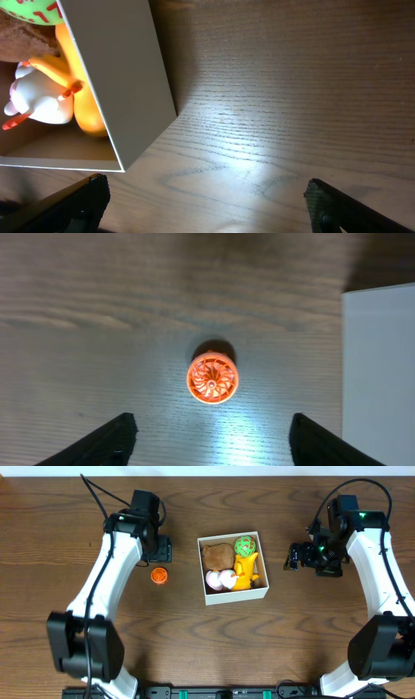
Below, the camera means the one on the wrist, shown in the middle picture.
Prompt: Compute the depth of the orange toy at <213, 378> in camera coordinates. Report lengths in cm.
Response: 20.3 cm

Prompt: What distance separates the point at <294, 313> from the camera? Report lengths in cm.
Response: 21.4 cm

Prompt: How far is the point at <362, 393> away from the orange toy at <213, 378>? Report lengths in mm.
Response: 139 mm

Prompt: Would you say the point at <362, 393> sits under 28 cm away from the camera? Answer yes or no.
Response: Yes

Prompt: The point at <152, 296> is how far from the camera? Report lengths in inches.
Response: 8.6 in

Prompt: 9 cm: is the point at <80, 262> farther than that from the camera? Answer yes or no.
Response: Yes

